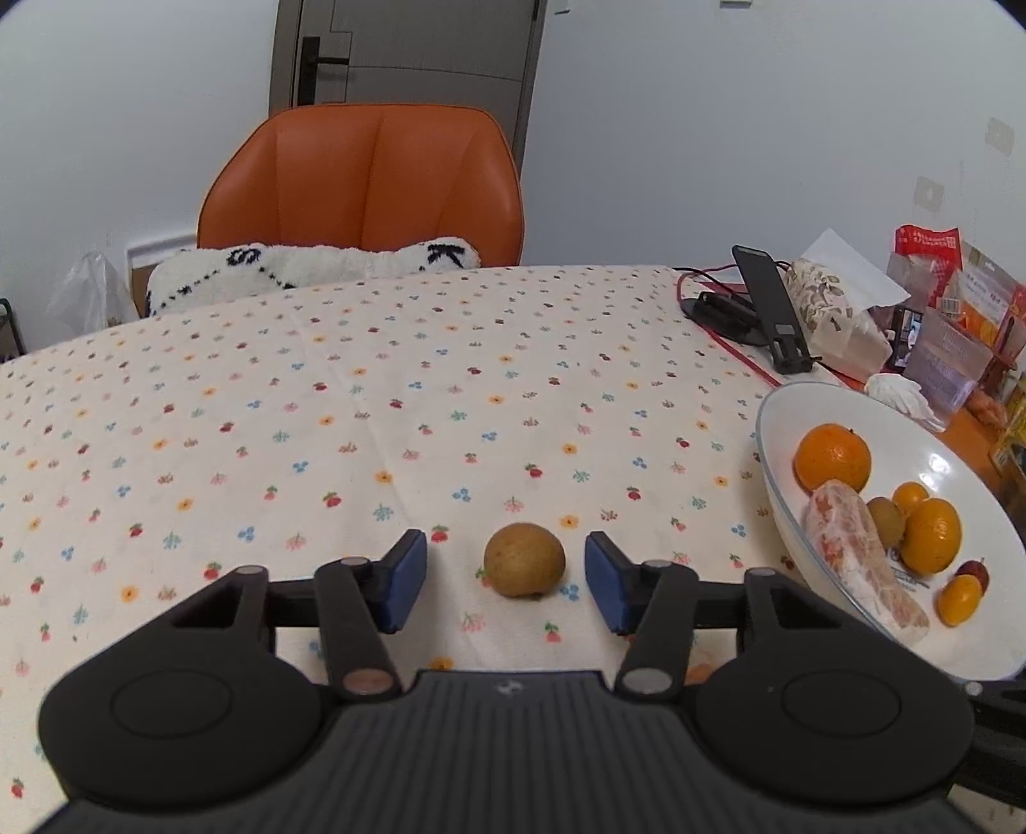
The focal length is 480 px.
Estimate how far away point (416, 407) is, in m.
0.239
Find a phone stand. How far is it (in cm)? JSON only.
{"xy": [773, 308], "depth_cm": 35.2}
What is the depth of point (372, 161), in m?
0.610
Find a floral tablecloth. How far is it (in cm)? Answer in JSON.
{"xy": [384, 398], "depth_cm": 24.0}
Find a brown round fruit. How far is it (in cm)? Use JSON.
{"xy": [523, 560], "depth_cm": 15.2}
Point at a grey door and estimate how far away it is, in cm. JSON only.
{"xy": [410, 51], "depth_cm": 113.5}
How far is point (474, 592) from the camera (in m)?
0.158
